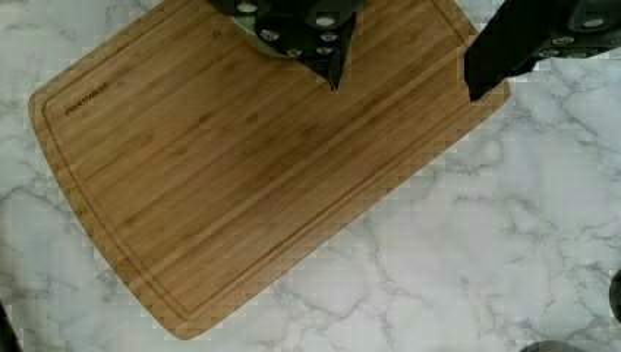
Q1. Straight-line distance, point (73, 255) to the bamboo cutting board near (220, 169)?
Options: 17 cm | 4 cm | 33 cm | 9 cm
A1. 17 cm

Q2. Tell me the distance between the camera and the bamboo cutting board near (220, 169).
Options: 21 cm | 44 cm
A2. 44 cm

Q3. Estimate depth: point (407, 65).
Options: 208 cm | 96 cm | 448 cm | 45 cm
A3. 45 cm

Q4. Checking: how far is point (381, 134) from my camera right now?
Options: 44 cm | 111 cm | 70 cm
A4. 44 cm

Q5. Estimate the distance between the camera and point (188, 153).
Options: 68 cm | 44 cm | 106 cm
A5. 44 cm

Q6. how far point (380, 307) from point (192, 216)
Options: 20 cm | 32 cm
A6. 20 cm

